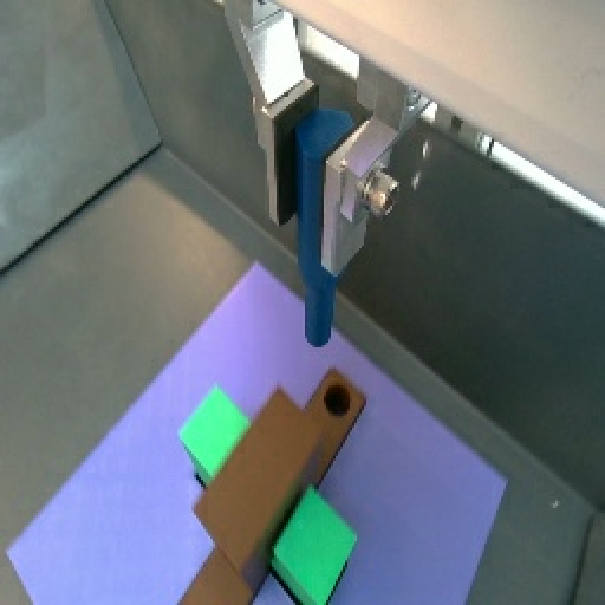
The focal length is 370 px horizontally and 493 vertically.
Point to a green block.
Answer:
[218, 431]

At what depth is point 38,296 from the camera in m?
0.374

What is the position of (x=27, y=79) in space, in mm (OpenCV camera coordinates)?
(-297, -185, 404)

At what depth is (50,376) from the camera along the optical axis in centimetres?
33.5

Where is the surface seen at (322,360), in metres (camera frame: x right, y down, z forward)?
(0.021, 0.034, 0.287)

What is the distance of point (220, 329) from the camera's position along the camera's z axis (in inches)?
11.72

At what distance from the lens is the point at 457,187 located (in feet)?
0.901

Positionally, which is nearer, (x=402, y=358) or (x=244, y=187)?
(x=402, y=358)

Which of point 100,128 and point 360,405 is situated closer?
point 360,405

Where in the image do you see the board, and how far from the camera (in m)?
(275, 485), 0.169 m

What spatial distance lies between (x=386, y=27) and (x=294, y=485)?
14.8 cm

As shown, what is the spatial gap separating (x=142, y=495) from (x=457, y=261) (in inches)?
10.42

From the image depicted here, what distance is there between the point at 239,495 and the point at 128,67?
0.450 metres

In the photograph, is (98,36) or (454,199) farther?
(98,36)

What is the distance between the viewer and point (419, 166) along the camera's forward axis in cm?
28.7

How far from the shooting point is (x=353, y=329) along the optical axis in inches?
14.32

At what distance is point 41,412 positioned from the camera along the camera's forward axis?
12.60 inches

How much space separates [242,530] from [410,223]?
0.227 metres

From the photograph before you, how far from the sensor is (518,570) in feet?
0.897
